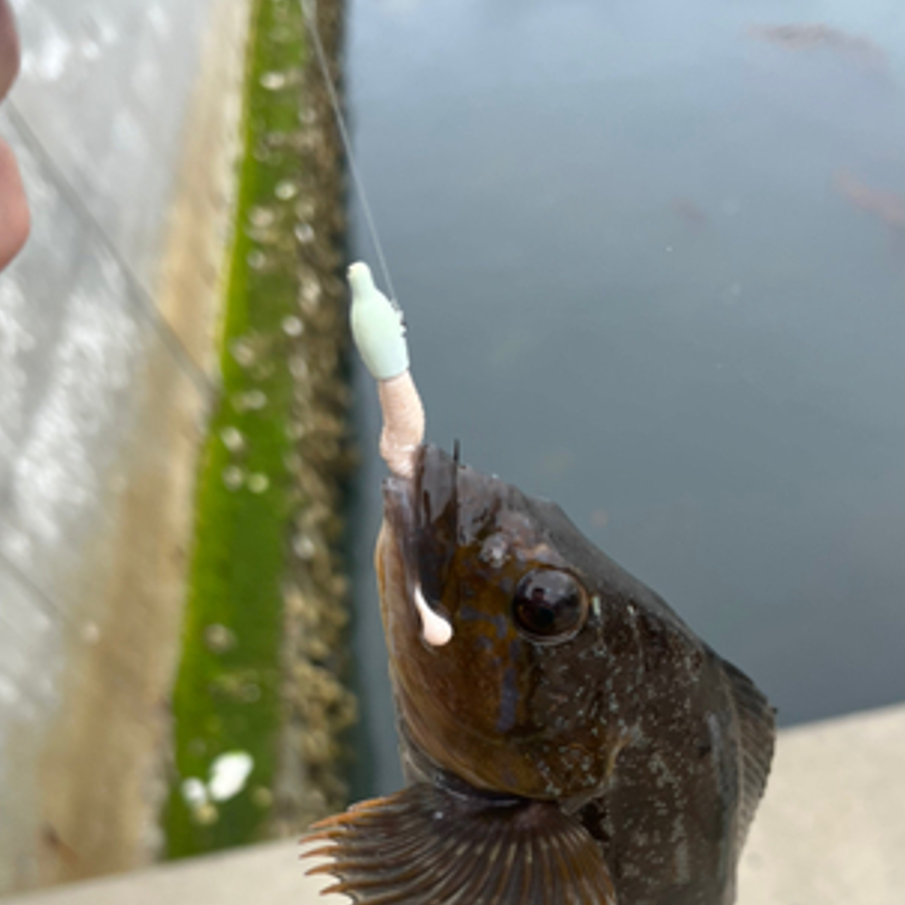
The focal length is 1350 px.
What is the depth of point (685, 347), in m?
0.208
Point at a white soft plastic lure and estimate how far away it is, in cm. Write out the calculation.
Position in the image: (395, 401)
Edges: (365, 264), (440, 646)
Span in the image = sqrt((440 - 365)^2 + (646 - 264)^2) = 389 px
True span ≈ 4.0 cm
Depth = focal length * true span / span in the image = 1350 * 4.0 / 389 = 13.9 cm
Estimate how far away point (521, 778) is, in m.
0.184
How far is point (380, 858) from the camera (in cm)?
17.8
